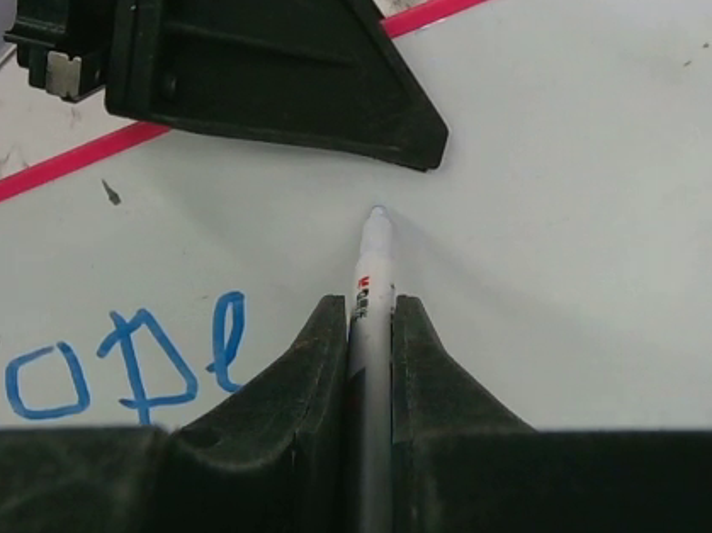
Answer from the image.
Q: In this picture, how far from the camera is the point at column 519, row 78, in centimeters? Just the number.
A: 18.0
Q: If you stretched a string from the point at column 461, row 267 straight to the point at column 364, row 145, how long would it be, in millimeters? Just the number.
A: 49
